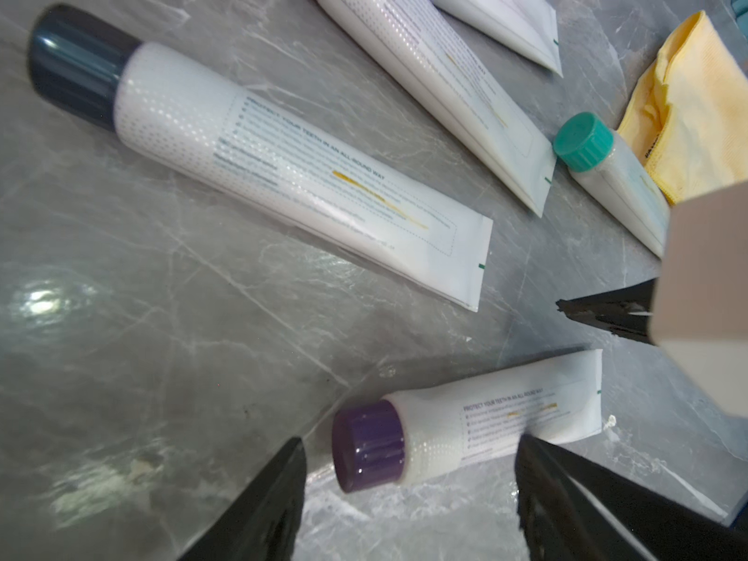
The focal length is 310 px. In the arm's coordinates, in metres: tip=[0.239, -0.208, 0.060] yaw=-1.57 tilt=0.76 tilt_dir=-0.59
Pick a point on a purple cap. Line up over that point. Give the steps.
Purple cap: at (370, 446)
Going straight down, the gripper lands at: (382, 428)
Error right in the picture ~ -0.005 m
Error up in the picture ~ -0.005 m
Picture right, in the arm's axes = (cos(yaw), sin(yaw)) = (cos(-1.57), sin(-1.57)) = (0.001, -1.000)
Picture up, in the arm's axes = (-sin(yaw), cos(yaw)) = (1.000, 0.001)
Move = error right * picture right + error up * picture up = -0.005 * (0.001, -1.000) + (-0.005) * (1.000, 0.001) = (-0.005, 0.005) m
Target = tip + move = (0.239, -0.208) + (-0.005, 0.005) = (0.234, -0.203) m
Distance to move = sqrt((-0.005)**2 + 0.005**2) = 0.007 m
Lined up before the move (within 0.02 m)? 0.007 < 0.02, so yes
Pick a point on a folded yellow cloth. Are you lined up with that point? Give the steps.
Folded yellow cloth: at (692, 111)
Going straight down, the gripper lands at: (382, 428)
Error right in the picture ~ 0.289 m
Error up in the picture ~ 0.207 m
Picture right, in the arm's axes = (cos(yaw), sin(yaw)) = (cos(-1.57), sin(-1.57)) = (0.001, -1.000)
Picture up, in the arm's axes = (-sin(yaw), cos(yaw)) = (1.000, 0.001)
Move = error right * picture right + error up * picture up = 0.289 * (0.001, -1.000) + 0.207 * (1.000, 0.001) = (0.207, -0.289) m
Target = tip + move = (0.239, -0.208) + (0.207, -0.289) = (0.446, -0.497) m
Distance to move = sqrt(0.207**2 + (-0.289)**2) = 0.355 m
Lined up (within 0.02 m)? 0.355 >= 0.02, so no
